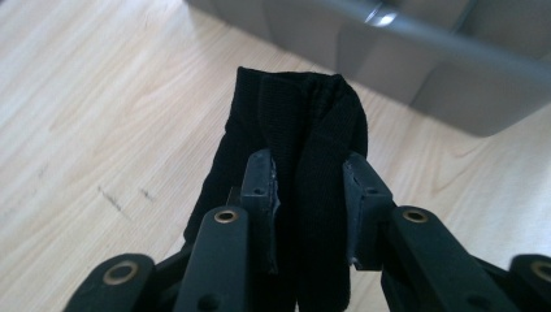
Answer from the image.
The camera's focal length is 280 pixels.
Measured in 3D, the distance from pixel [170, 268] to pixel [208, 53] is 22cm.
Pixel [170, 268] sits 6cm from the camera.
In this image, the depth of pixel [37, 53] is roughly 28cm.
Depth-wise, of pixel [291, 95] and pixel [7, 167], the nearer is pixel [291, 95].
